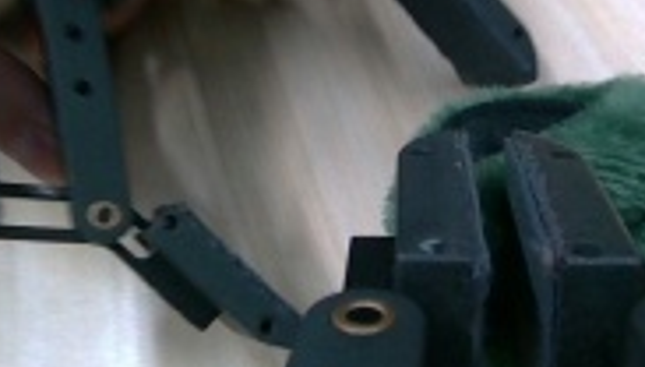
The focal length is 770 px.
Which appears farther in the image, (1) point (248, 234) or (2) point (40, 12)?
(1) point (248, 234)

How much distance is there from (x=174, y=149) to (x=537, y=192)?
0.141 meters

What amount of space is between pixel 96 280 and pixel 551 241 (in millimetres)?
142

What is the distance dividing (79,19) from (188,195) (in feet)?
0.217

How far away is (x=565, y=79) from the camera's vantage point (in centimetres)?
19.5

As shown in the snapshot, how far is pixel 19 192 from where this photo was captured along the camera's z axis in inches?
5.76

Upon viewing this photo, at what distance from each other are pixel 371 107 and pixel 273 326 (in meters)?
0.074

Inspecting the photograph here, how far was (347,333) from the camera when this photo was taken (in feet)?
0.224

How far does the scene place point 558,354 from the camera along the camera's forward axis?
0.075 m

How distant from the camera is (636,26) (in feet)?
0.654

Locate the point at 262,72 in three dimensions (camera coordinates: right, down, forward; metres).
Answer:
(-0.016, -0.032, 0.221)

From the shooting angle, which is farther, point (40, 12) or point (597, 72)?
point (597, 72)

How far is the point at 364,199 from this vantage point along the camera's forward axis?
18.9 centimetres

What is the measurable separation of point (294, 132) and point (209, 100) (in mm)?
29

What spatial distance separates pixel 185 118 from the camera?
0.218 meters

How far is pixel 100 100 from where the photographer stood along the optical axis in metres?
0.146

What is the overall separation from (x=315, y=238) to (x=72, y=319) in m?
0.060

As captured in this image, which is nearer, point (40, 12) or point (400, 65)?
point (40, 12)

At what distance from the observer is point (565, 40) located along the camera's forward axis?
20.2cm

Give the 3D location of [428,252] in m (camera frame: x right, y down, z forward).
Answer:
(0.011, 0.007, 0.077)

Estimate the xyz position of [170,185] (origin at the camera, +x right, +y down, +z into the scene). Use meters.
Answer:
(-0.039, 0.000, 0.206)
